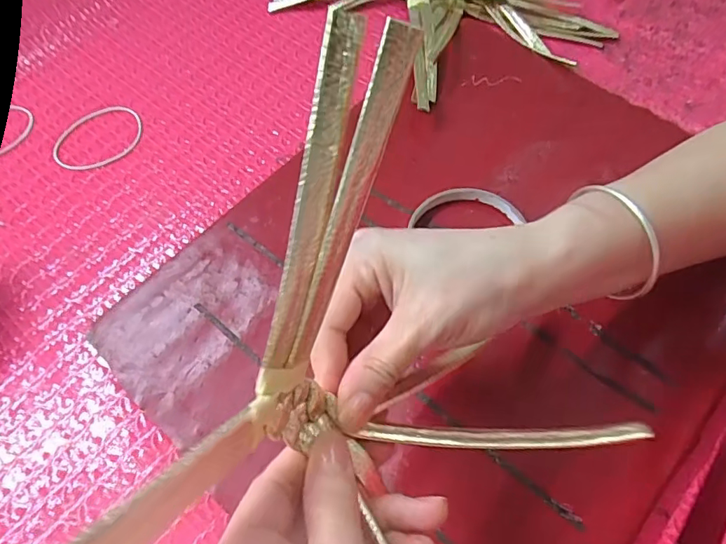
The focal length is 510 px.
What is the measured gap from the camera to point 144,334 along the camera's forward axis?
0.314 metres

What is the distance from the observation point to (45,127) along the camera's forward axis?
43.2 cm

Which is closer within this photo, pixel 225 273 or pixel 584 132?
pixel 225 273

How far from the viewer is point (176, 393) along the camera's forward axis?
29.6 cm

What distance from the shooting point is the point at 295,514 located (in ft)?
0.537

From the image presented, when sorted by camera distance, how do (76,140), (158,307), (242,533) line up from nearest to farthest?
(242,533) → (158,307) → (76,140)

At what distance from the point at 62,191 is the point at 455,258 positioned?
343mm

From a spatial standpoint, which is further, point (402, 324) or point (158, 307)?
point (158, 307)

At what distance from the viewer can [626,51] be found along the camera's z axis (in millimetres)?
442

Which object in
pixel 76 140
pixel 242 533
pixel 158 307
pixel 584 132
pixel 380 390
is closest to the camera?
pixel 242 533

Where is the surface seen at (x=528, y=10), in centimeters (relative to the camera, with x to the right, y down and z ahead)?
(14.9, -23.7, 45.9)

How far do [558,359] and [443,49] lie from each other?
0.857ft

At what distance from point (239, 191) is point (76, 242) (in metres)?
0.123

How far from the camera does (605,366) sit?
0.294 metres

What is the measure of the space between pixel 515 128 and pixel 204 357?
0.272 meters

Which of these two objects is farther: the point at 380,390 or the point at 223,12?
the point at 223,12

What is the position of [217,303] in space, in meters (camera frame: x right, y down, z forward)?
(-0.092, 0.020, 0.323)

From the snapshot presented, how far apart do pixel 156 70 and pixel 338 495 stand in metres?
0.433

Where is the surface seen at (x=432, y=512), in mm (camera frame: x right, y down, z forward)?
(24, 82, 174)

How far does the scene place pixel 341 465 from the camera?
0.568ft

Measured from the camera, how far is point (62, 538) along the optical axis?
282mm

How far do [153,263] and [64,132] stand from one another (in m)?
0.163

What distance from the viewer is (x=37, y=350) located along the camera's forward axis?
335 mm
